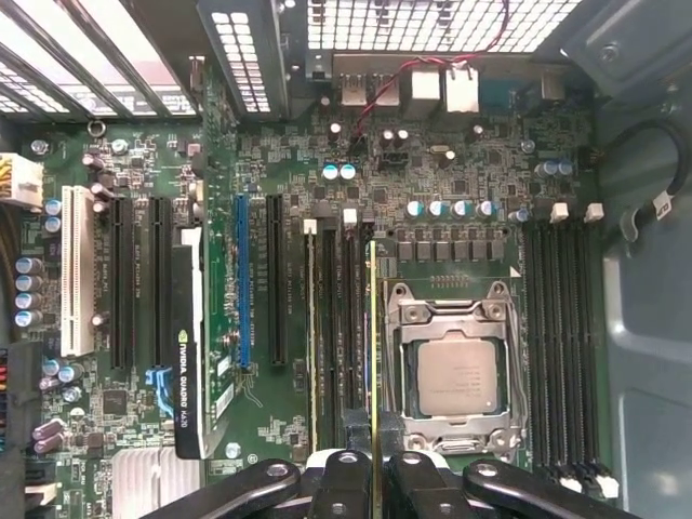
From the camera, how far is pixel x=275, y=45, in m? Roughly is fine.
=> Roughly 0.16 m from the viewpoint.
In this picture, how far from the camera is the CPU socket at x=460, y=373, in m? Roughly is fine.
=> It's roughly 0.23 m from the lens.
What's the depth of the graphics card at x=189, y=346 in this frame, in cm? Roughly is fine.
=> About 16 cm from the camera.
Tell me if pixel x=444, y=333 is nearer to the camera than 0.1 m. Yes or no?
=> No
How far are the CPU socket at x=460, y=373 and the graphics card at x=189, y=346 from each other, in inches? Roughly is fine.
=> I get 6 in.
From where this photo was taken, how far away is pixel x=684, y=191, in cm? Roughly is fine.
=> Roughly 20 cm from the viewpoint.
